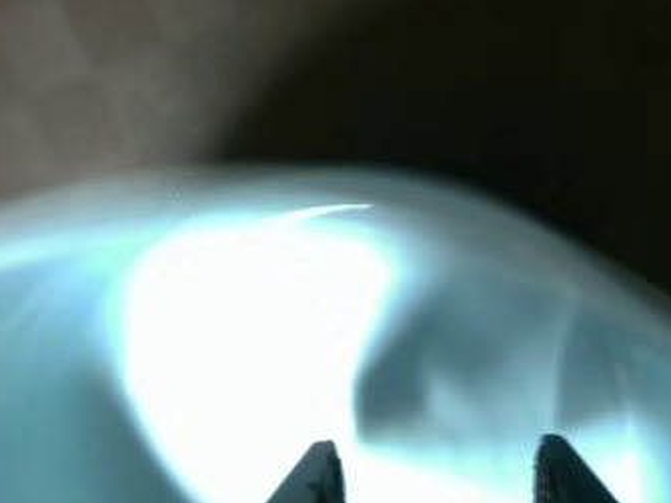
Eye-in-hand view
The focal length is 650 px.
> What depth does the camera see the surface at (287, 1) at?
The camera is 96 millimetres from the surface at (287, 1).
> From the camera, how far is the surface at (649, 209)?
Roughly 93 millimetres.
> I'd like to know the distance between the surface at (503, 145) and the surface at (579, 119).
~12 millimetres
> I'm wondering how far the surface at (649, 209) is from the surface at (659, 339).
Close to 22 millimetres.
